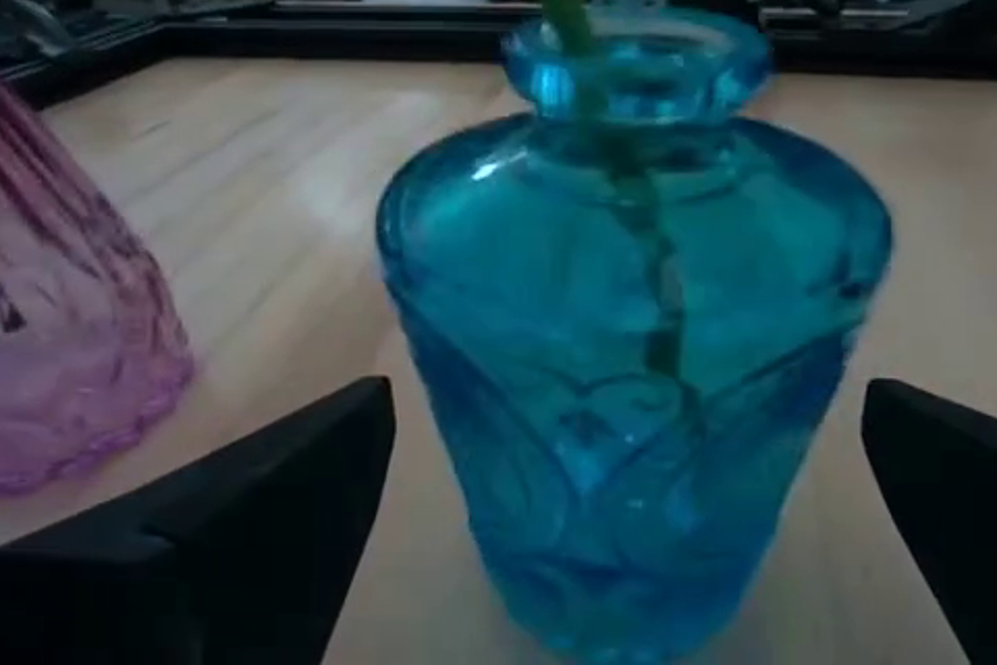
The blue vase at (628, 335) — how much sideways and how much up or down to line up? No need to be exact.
0 inches left, 1 inch up.
